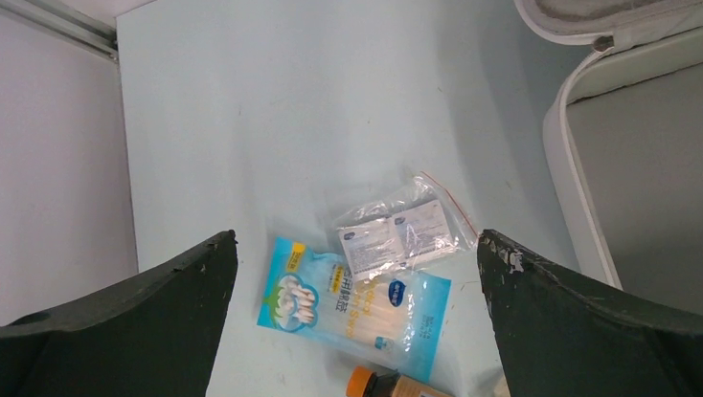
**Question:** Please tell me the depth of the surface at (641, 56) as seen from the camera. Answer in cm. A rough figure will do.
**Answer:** The distance between the lens and the surface at (641, 56) is 27 centimetres.

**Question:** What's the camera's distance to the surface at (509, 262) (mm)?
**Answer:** From the viewpoint of this photo, the surface at (509, 262) is 117 millimetres away.

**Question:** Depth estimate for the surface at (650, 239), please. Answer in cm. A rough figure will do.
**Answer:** The z-distance from the camera to the surface at (650, 239) is 32 centimetres.

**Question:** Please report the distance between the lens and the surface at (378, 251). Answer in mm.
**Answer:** The z-distance from the camera to the surface at (378, 251) is 385 millimetres.

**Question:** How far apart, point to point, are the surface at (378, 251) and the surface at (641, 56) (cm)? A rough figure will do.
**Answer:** The segment joining the surface at (378, 251) and the surface at (641, 56) has a length of 25 centimetres.

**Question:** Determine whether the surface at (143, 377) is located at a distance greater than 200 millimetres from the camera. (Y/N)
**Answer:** N

